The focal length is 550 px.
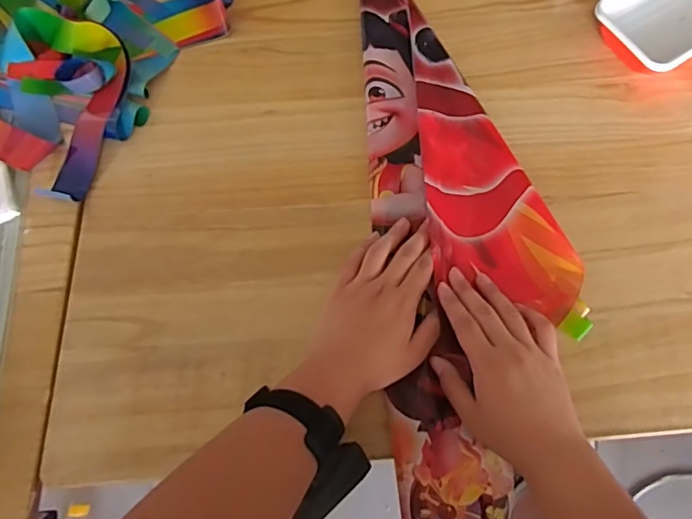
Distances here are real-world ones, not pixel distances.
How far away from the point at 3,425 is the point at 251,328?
0.823 ft

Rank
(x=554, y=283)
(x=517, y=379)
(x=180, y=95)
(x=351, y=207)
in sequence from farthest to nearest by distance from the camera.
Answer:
(x=180, y=95) → (x=351, y=207) → (x=554, y=283) → (x=517, y=379)

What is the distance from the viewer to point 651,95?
1.941 feet

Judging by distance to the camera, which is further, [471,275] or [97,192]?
[97,192]

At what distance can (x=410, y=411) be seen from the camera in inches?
20.40

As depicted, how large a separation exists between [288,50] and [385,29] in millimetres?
118

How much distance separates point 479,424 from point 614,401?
0.478 ft

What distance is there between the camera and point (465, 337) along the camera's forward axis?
48.7 centimetres

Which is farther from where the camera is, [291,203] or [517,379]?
[291,203]

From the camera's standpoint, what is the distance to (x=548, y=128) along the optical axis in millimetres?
585

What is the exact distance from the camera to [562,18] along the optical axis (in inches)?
24.60

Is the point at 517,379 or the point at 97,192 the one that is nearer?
the point at 517,379

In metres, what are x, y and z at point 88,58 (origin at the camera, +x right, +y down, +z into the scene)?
(-0.290, -0.231, 0.645)

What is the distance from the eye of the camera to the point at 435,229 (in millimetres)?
551

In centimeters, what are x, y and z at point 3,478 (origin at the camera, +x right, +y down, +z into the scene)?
(-31.2, 20.1, 56.5)

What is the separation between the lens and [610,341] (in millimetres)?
520

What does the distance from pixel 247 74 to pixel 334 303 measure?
302 mm

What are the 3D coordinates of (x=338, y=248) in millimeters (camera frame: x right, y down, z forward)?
(-5, -12, 570)

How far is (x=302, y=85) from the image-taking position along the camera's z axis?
2.060 ft

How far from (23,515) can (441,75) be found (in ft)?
1.938

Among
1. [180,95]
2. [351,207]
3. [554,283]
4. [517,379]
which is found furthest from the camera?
[180,95]

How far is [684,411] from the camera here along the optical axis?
48.9 centimetres

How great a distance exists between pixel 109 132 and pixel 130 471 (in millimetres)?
339
